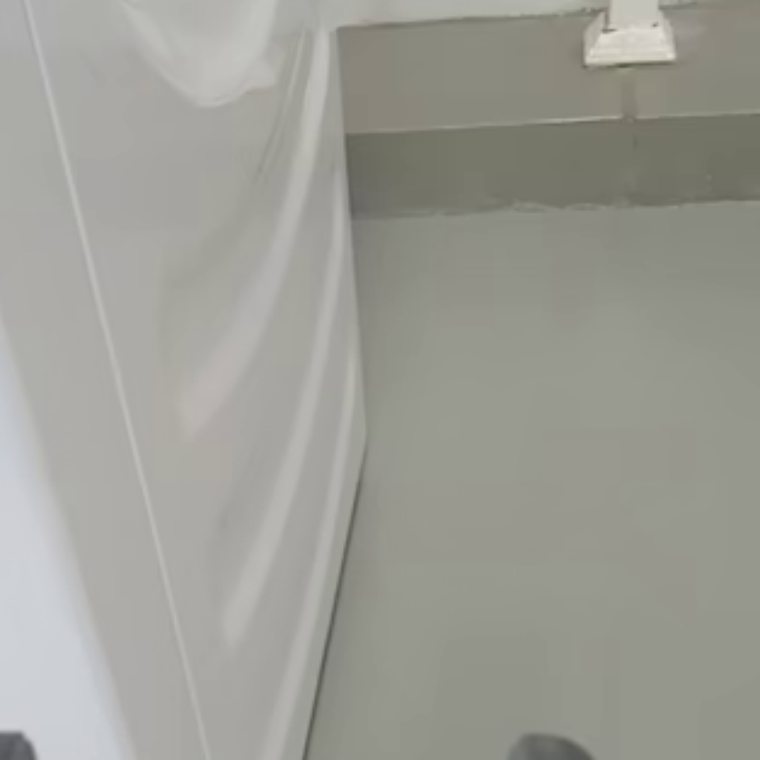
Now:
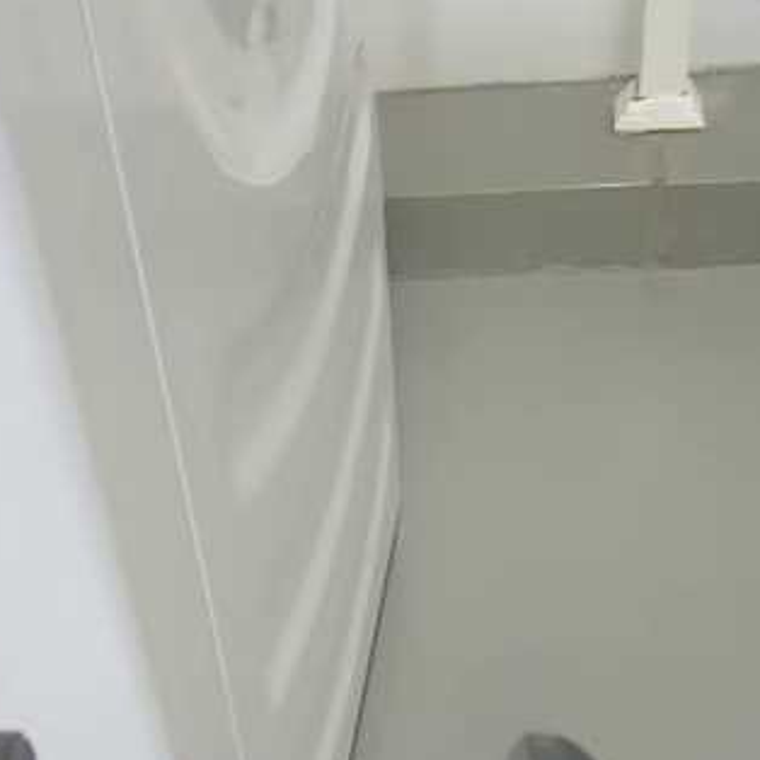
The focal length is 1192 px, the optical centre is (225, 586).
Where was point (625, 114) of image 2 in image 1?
[595, 47]
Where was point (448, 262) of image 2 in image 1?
[415, 201]
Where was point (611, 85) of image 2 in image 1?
[580, 18]
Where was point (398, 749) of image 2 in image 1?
[363, 693]
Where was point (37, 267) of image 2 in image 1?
out of view
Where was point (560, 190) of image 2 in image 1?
[529, 125]
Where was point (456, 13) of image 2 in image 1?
out of view
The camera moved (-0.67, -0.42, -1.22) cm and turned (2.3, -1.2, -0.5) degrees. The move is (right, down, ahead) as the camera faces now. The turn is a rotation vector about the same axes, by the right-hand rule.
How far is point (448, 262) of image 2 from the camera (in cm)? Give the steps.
Same point in image 1: (415, 201)
Lens distortion: small
Without the rotation = (415, 201) rotated by (-2.3, 1.2, 0.5) degrees = (441, 254)
Shift in y = 254 - 262 = -8 px, too small to triangulate
Estimated depth ≈ 96.2 cm
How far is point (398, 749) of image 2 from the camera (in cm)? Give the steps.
Same point in image 1: (363, 693)
Lens distortion: small
Without the rotation = (363, 693) rotated by (-2.3, 1.2, 0.5) degrees = (388, 743)
Shift in x = 388 - 398 = -10 px
Pixels from centre = 388 - 225 = 163 px
Depth = (focal length * move right - pixels from centre * move ahead) / shift = (1192 * (-0.67) - 163 * (-1.22)) / (-10) = (-798.64 - (-198.86)) / (-10) = -599.78 / (-10) = 60.0 cm
